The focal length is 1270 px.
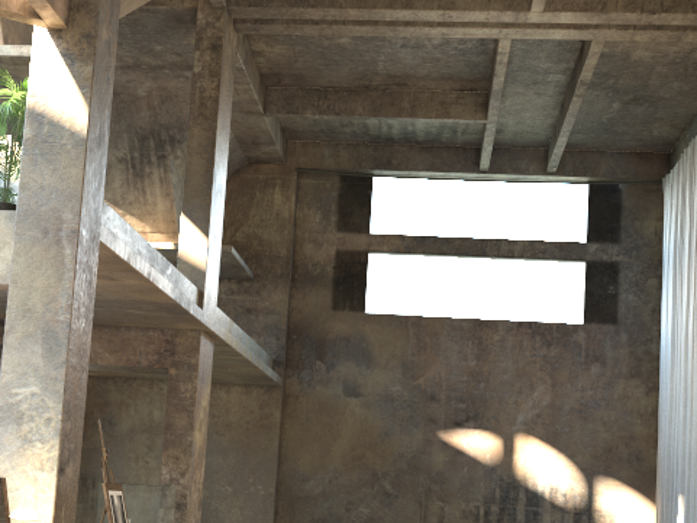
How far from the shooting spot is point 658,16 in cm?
1917

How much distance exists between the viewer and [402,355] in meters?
27.9

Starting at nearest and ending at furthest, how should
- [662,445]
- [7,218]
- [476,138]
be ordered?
[7,218]
[662,445]
[476,138]

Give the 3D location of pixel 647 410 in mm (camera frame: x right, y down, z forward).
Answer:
(6272, 3169, 27345)

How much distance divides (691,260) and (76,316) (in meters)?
15.3

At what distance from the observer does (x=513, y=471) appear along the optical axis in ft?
89.5

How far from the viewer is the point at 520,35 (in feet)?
66.1

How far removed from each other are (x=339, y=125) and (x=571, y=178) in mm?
5225

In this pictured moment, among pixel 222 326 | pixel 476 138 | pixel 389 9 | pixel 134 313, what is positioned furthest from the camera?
pixel 476 138

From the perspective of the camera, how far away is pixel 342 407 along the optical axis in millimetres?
27738

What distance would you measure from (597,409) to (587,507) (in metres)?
2.09

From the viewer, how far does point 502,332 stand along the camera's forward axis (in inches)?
1096

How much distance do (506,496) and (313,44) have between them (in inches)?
422

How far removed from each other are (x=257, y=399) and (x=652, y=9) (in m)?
12.5

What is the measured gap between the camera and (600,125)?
26337 mm

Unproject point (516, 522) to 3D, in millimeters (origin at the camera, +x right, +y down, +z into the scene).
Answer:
(3542, 5527, 27059)

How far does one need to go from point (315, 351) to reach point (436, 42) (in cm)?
847

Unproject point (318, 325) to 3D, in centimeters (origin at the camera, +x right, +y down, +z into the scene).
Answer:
(-68, 141, 2811)

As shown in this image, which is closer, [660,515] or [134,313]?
[134,313]

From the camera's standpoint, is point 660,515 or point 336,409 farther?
point 336,409

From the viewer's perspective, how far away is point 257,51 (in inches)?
904

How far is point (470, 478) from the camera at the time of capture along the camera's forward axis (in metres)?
27.3

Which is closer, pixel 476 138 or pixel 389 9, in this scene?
pixel 389 9
